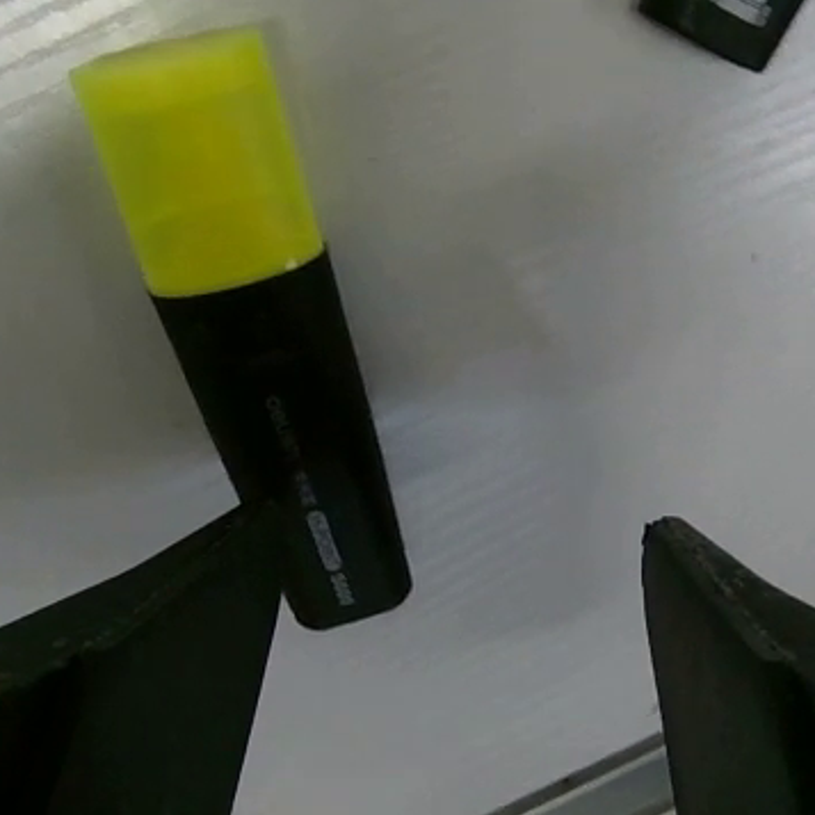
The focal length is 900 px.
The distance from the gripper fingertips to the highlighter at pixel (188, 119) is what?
~2.9 inches

